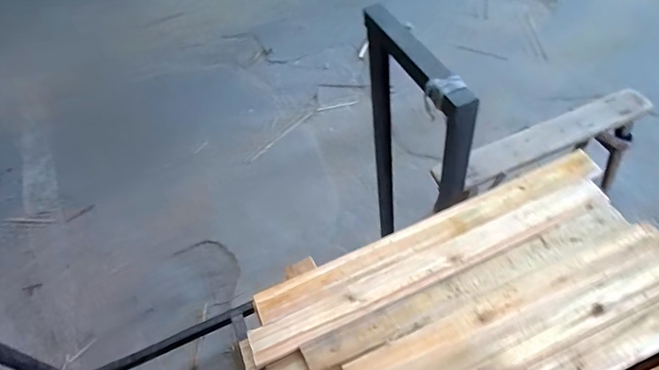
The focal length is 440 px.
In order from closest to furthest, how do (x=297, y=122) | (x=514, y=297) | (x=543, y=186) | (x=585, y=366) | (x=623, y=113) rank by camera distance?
(x=585, y=366) → (x=514, y=297) → (x=543, y=186) → (x=623, y=113) → (x=297, y=122)

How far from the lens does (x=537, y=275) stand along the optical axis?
53.5 centimetres

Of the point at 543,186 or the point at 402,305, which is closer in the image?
the point at 402,305

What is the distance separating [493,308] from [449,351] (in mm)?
75

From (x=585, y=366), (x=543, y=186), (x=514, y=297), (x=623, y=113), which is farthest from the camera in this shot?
(x=623, y=113)

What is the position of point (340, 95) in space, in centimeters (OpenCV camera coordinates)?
(7.0, -59.7, 291.6)

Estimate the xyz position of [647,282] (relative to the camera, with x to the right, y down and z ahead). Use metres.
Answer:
(0.374, 0.115, 0.515)

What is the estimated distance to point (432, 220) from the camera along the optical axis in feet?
1.963

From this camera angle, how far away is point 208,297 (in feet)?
7.193

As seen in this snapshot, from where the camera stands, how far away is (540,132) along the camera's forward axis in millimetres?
1918

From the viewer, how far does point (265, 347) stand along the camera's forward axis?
0.536 m

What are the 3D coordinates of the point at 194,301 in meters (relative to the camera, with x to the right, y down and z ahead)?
(-0.673, 0.582, 2.189)

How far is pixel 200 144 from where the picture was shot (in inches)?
109.32

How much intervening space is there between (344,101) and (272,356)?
2467 mm

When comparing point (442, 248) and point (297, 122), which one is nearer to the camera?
point (442, 248)

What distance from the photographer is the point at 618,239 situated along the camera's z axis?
1.796 ft

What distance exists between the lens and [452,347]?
1.647 feet

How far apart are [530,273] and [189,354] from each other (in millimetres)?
1786

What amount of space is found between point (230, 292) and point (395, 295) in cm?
179.0

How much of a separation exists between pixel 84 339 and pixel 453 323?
7.236ft

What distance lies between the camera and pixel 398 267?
0.567 m

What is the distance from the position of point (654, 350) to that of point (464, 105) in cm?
52.9

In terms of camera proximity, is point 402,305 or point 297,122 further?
point 297,122
